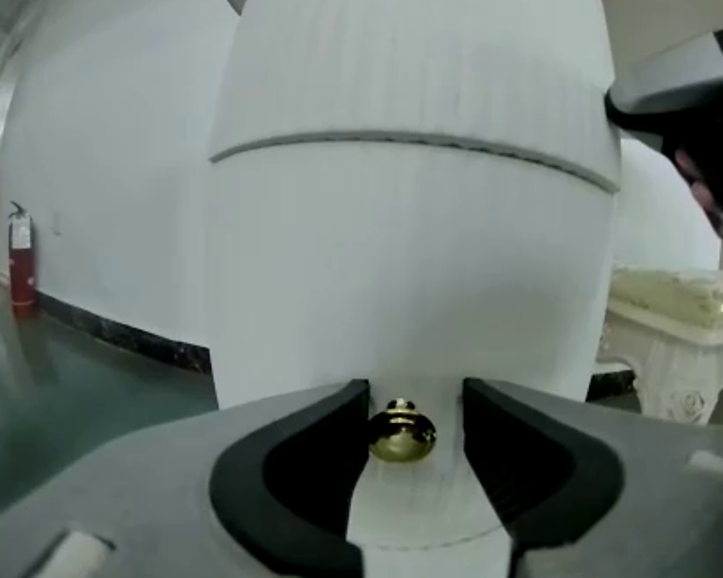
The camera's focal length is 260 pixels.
* **more distant: the drawer located at (394, 279) or the point at (605, 349):** The point at (605, 349)
* **nearer of the point at (662, 233) and the point at (242, 90):** The point at (242, 90)
* **the point at (542, 258) or the point at (621, 293) farther away:** The point at (621, 293)
* **depth to the point at (609, 113):** 7.1 centimeters
* **sensor-to-point at (547, 370) distance:** 10.4 centimeters
* **the point at (621, 293) distance from the drawer located at (394, 279):** 23.9 centimeters
